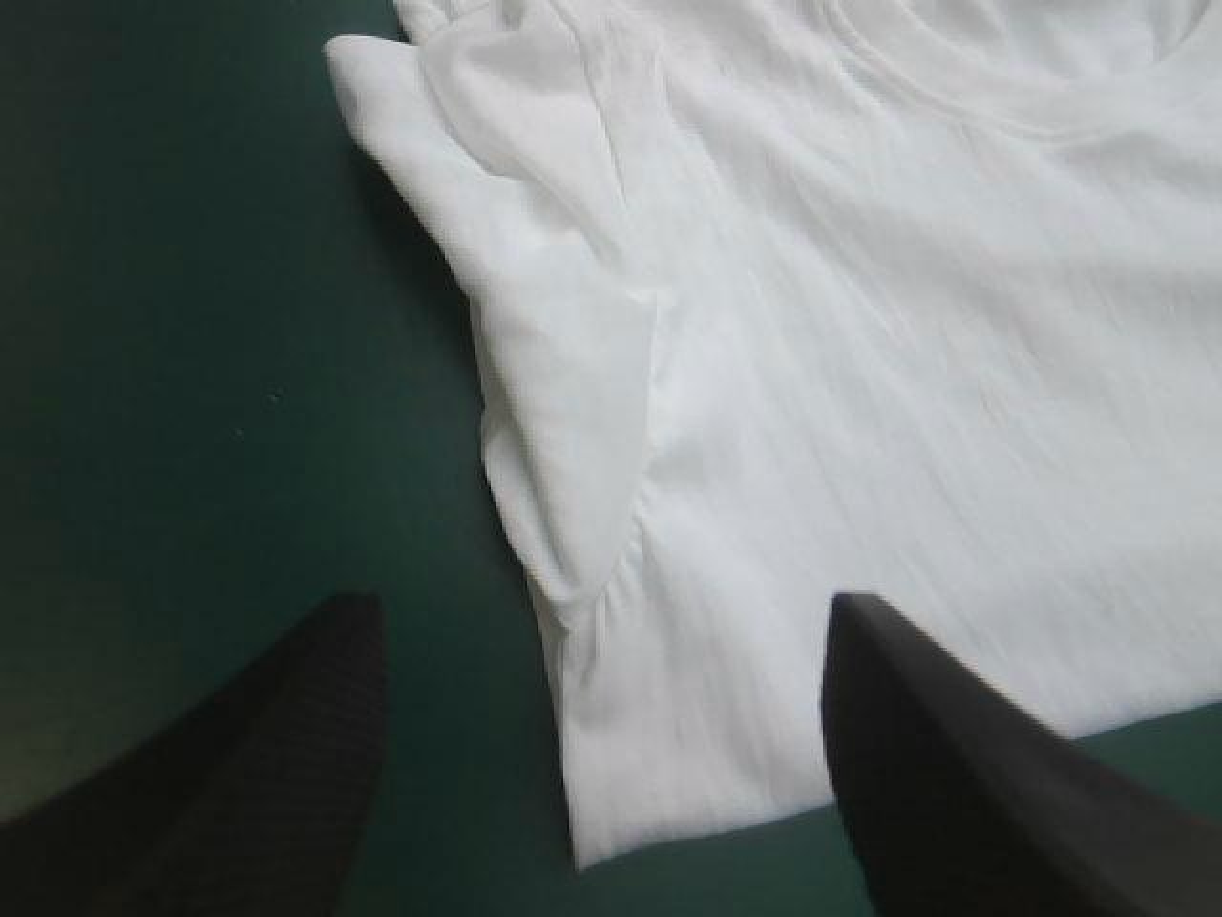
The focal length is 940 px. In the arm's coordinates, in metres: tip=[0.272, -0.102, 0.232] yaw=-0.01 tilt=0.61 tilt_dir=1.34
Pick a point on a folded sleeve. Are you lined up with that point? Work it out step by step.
Folded sleeve: at (566, 383)
Where the gripper would land if lowered vertically: (531, 645)
Offset right in the image ≈ 0.010 m
Offset up in the image ≈ 0.076 m
Image right, in the arm's axes = (cos(yaw), sin(yaw)) = (cos(-0.01), sin(-0.01)) = (1.000, -0.010)
Image up, in the arm's axes = (-sin(yaw), cos(yaw)) = (0.010, 1.000)
Move = offset right × image right + offset up × image up = 0.010 × (1.000, -0.010) + 0.076 × (0.010, 1.000) = (0.011, 0.076) m
Target = tip + move = (0.272, -0.102) + (0.011, 0.076) = (0.283, -0.026) m
Distance to move = √(0.011² + 0.076²) = 0.077 m
Lined up (within 0.02 m)? 0.077 ≥ 0.02, so no
